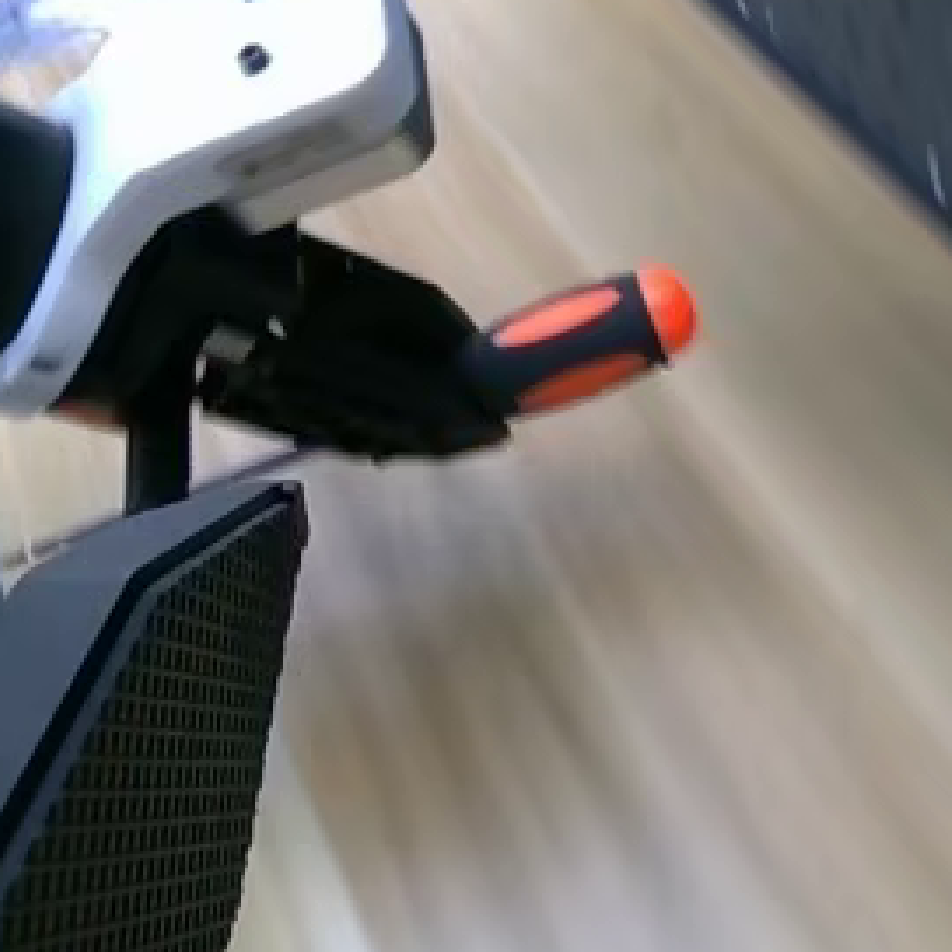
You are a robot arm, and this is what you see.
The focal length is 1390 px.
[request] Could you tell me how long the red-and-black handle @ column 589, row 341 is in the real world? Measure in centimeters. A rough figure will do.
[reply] 5 cm.
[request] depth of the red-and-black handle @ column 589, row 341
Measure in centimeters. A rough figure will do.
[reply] The camera is 32 cm from the red-and-black handle @ column 589, row 341.
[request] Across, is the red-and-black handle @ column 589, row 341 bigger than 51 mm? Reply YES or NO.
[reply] NO.
